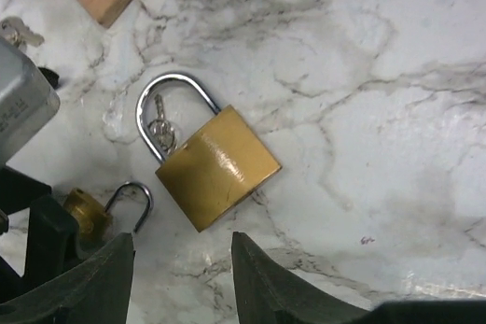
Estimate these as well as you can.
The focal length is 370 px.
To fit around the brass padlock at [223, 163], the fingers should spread 2.6 inches.
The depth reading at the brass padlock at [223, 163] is 8.7 inches.
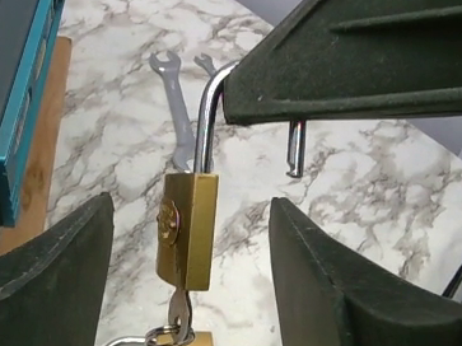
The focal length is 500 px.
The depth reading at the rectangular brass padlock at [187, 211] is 5.2 inches.
